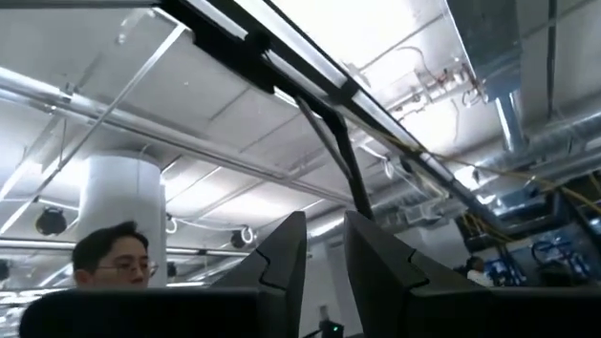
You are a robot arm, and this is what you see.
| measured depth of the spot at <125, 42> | 5.7ft |
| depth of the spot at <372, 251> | 0.3ft |
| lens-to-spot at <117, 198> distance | 7.3ft |
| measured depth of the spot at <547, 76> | 8.7ft |
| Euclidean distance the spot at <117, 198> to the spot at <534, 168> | 14.7ft |
